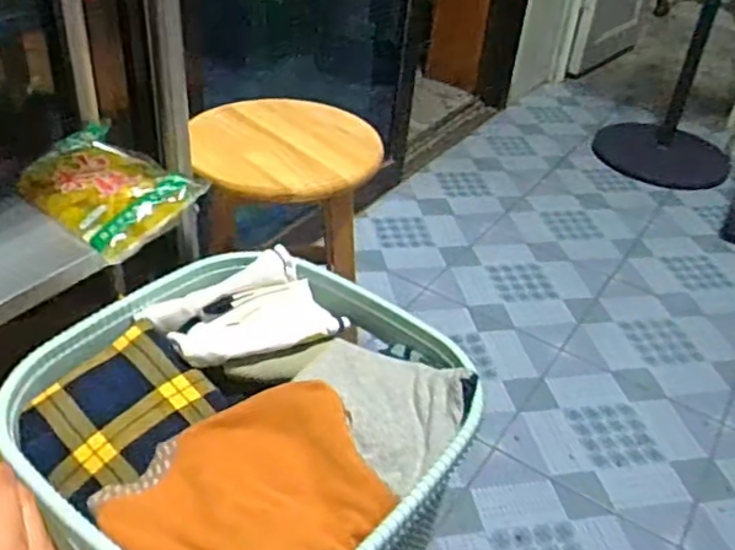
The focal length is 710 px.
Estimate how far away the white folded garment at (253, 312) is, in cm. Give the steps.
Opposite edges: (136, 316), (349, 326)
Physical size: about 24.4 cm
Size in the image = sqrt((349 - 136)^2 + (326 - 316)^2) = 213 px
Depth = focal length * physical size / size in the image = 710 * 24.4 / 213 = 81.3 cm
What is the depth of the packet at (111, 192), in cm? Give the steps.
Opposite edges: (54, 144), (165, 228)
Physical size: about 16.2 cm
Size in the image = sqrt((165 - 54)^2 + (228 - 144)^2) = 139 px
Depth = focal length * physical size / size in the image = 710 * 16.2 / 139 = 82.7 cm
